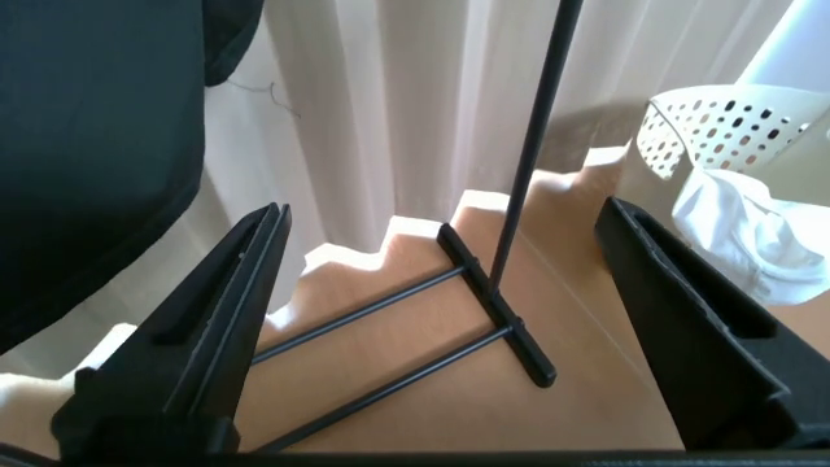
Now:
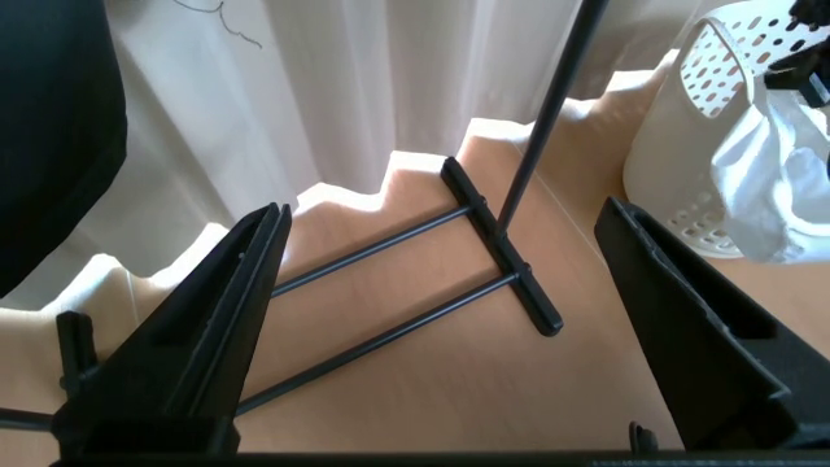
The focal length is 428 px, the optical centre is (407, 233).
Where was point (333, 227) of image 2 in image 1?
[338, 287]
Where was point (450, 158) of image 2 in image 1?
[445, 224]
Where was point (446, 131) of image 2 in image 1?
[440, 199]
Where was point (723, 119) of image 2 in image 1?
[674, 180]
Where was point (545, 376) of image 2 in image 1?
[542, 426]
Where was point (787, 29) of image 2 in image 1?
[726, 109]
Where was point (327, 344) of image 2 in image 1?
[330, 397]
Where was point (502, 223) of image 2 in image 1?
[494, 280]
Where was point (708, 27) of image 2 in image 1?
[651, 107]
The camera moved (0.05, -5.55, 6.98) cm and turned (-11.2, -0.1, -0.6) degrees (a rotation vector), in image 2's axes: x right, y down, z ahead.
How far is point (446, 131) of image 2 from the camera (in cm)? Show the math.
Match in image 1: (440, 199)
Lens distortion: small
Corrected for the turn = (440, 199) rotated by (11.2, 0.1, 0.6) degrees = (443, 113)
Disparity in y = 113 − 131 = -18 px
Pixels from centre = 113 − 233 = -120 px
Depth = (focal length × move down − pixels from centre × move ahead) ÷ disparity = (428 × (-5.55) − (-120) × 6.98) ÷ (-18) = (-2375.4 − (-837.6)) ÷ (-18) = -1537.8 ÷ (-18) = 85.4 cm
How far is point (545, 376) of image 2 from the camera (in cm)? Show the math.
Match in image 1: (542, 426)
Lens distortion: small
Corrected for the turn = (542, 426) rotated by (11.2, 0.1, 0.6) degrees = (533, 334)
Disparity in y = 334 − 376 = -42 px
Pixels from centre = 334 − 233 = 101 px
Depth = (focal length × move down − pixels from centre × move ahead) ÷ disparity = (428 × (-5.55) − 101 × 6.98) ÷ (-42) = (-2375.4 − 704.98) ÷ (-42) = -3080.38 ÷ (-42) = 73.3 cm
